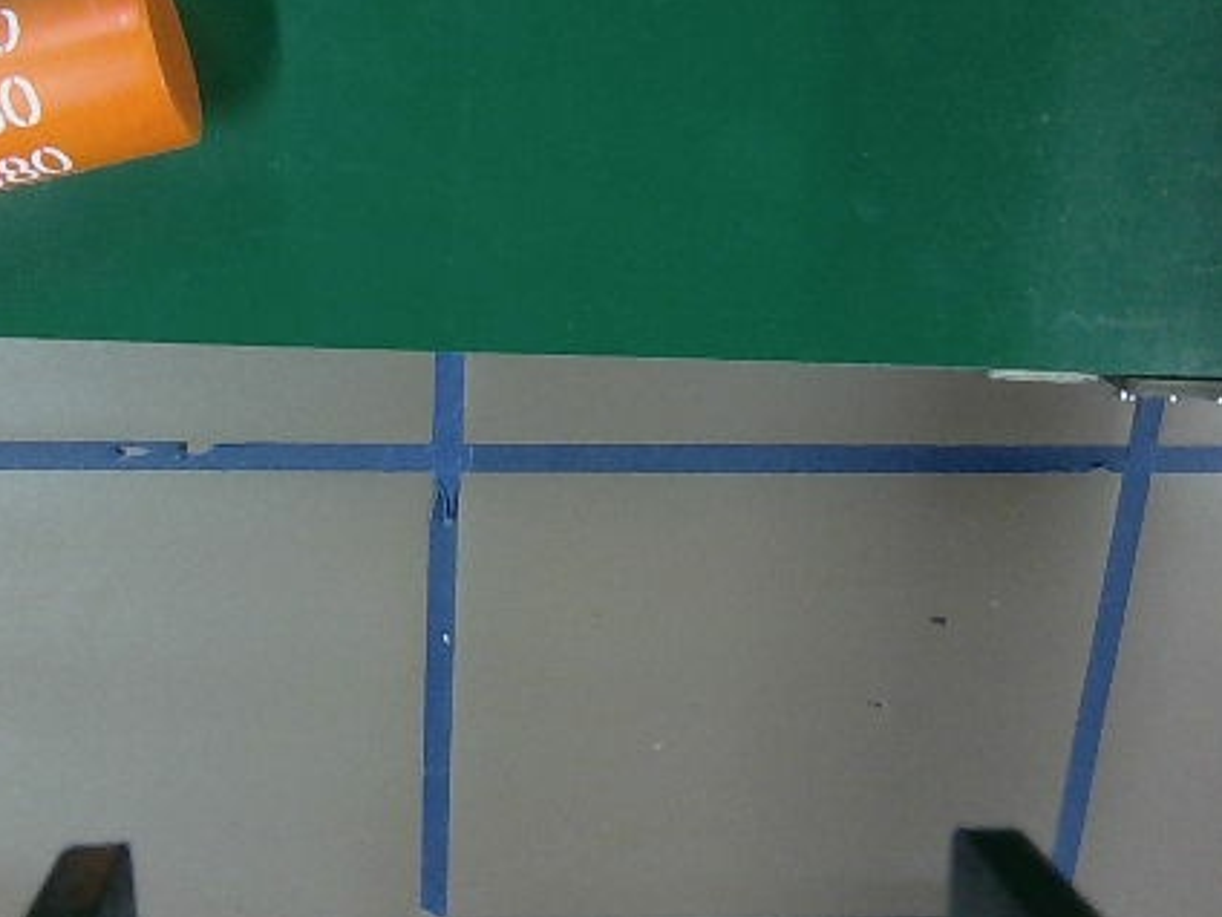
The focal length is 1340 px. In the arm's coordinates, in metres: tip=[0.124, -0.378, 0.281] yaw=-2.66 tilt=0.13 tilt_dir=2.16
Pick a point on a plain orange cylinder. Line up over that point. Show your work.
Plain orange cylinder: at (30, 82)
Going straight down, the gripper lands at: (458, 346)
Gap right in the image ≈ -0.101 m
Gap up in the image ≈ 0.090 m
Image right, in the arm's axes = (cos(yaw), sin(yaw)) = (cos(-2.66), sin(-2.66)) = (-0.886, -0.463)
Image up, in the arm's axes = (-sin(yaw), cos(yaw)) = (0.463, -0.886)
Move = gap right × image right + gap up × image up = -0.101 × (-0.886, -0.463) + 0.090 × (0.463, -0.886) = (0.131, -0.033) m
Goal = tip + move = (0.124, -0.378) + (0.131, -0.033) = (0.255, -0.411) m
Length of the move = √(0.131² + (-0.033)²) = 0.135 m
Lined up before moving (within 0.02 m)? 0.135 ≥ 0.02, so no
